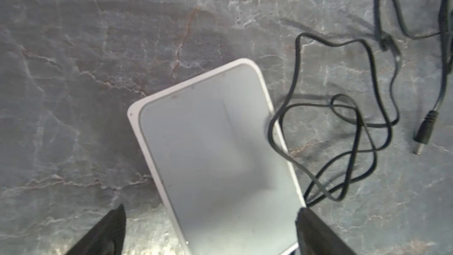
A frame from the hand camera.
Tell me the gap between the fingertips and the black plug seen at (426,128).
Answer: 20 cm.
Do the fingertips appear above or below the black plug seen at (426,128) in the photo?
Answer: Below.
